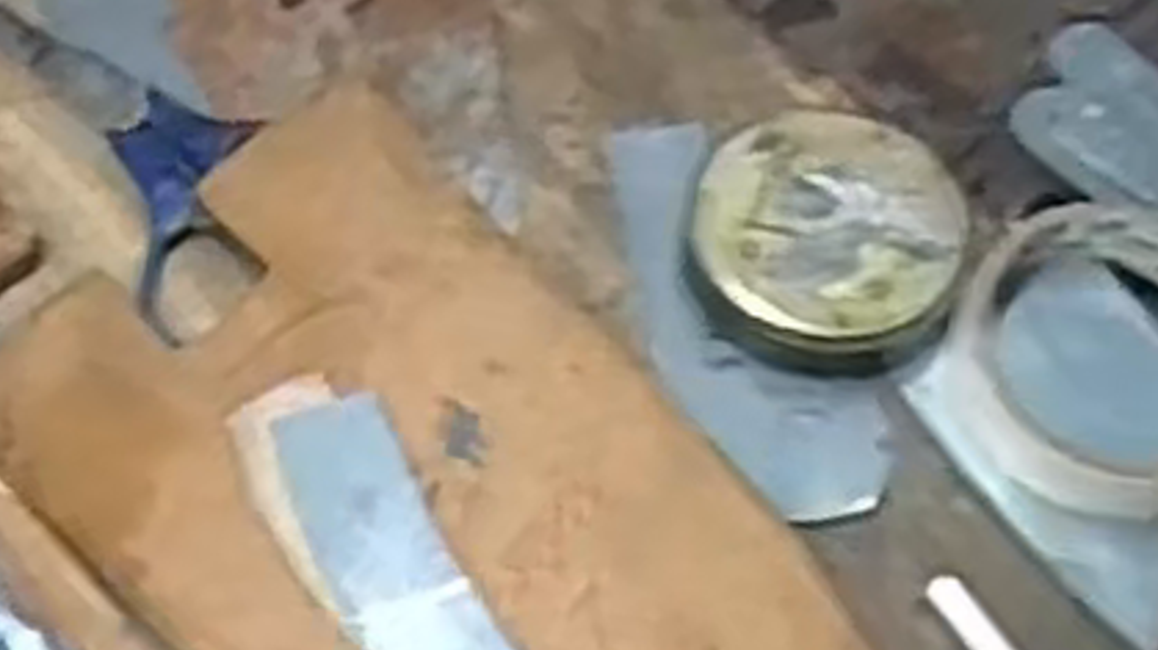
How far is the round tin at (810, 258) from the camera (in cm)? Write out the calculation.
Opposite edges: (682, 242), (971, 242)
True size ≈ 8.1 cm
Apparent size = 971 - 682 = 289 px
Focal length ≈ 2060 px
Depth = focal length · true size / apparent size = 2060 · 8.1 / 289 = 57.7 cm
